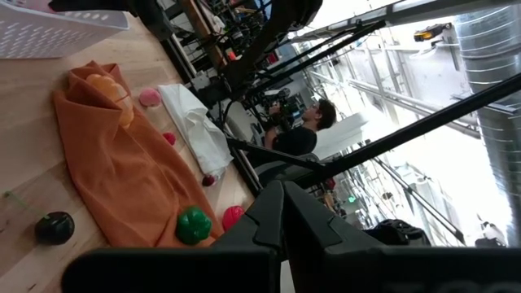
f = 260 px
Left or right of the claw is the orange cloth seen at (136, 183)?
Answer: left
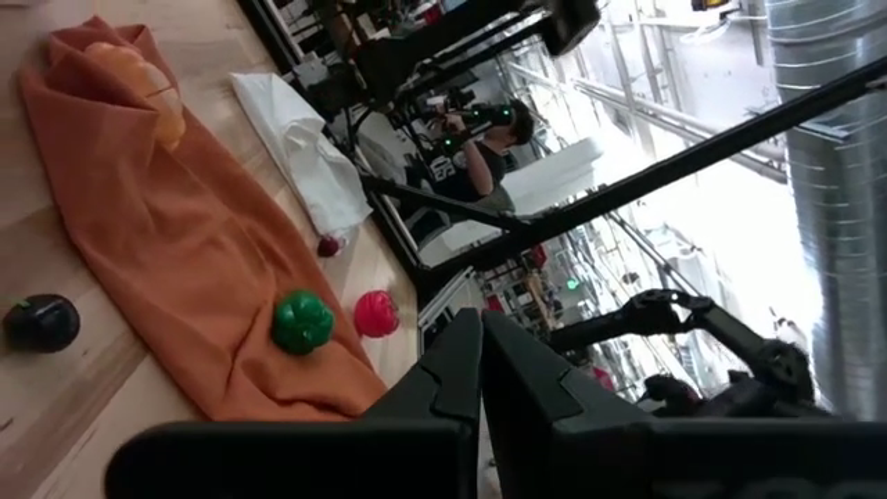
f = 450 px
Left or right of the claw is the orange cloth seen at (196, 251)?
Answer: left
